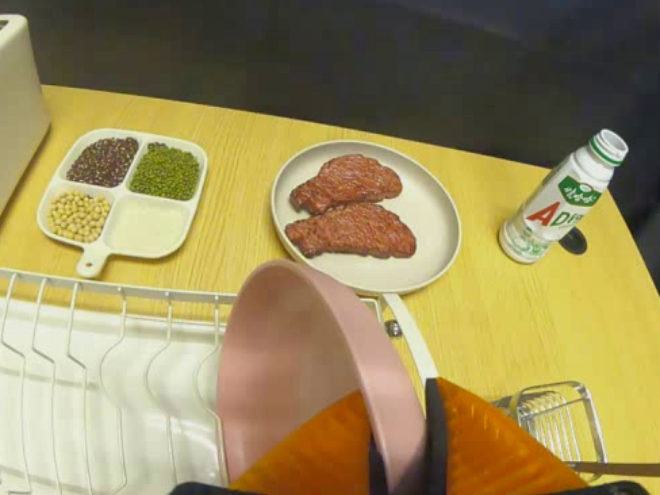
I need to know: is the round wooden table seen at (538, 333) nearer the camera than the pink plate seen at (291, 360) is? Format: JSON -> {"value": false}
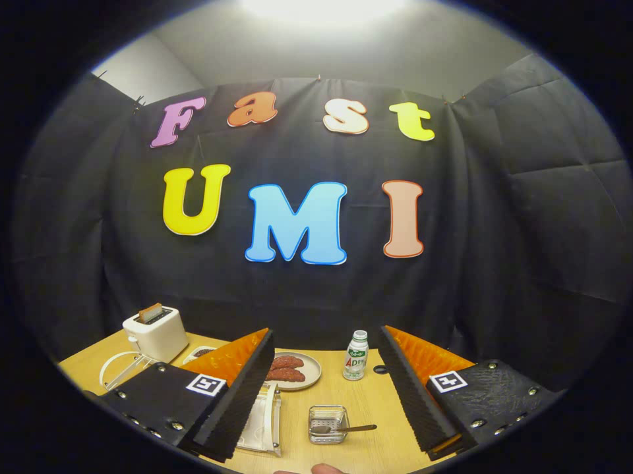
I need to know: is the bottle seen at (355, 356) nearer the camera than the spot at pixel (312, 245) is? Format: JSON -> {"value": true}
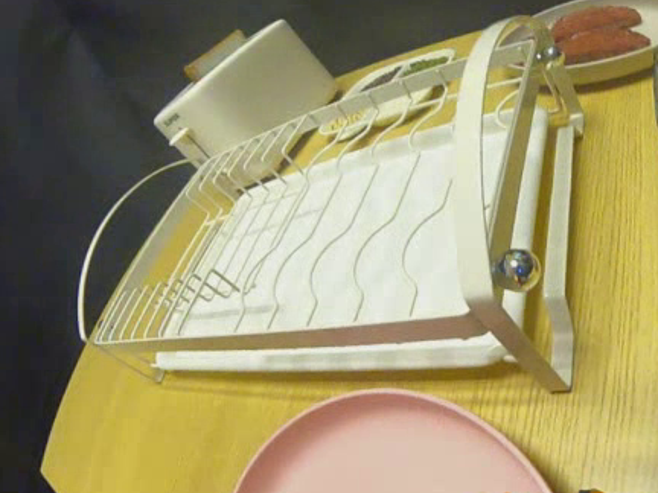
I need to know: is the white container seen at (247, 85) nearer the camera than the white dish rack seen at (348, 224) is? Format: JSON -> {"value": false}
